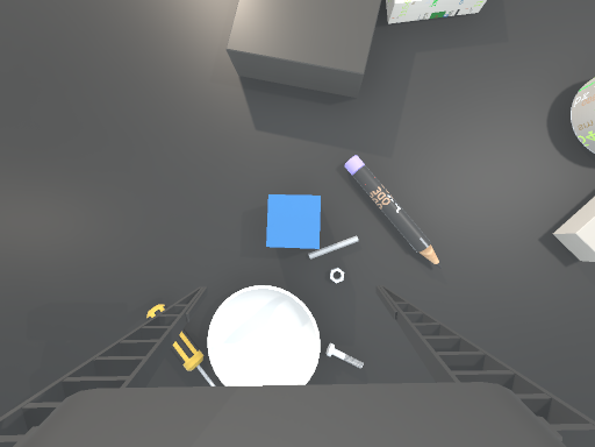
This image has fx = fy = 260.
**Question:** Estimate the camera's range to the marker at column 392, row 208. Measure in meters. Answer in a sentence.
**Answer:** The range from the camera to the marker at column 392, row 208 is 0.240 m.

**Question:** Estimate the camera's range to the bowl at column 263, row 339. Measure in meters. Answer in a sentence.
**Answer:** The range from the camera to the bowl at column 263, row 339 is 0.254 m.

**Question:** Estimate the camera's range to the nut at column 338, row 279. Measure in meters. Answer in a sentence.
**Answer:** The range from the camera to the nut at column 338, row 279 is 0.249 m.

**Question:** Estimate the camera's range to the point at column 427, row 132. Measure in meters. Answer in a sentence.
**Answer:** The range from the camera to the point at column 427, row 132 is 0.258 m.

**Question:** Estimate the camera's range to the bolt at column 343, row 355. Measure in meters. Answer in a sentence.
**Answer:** The range from the camera to the bolt at column 343, row 355 is 0.243 m.

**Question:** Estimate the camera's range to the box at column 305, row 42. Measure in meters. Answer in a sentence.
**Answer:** The range from the camera to the box at column 305, row 42 is 0.231 m.

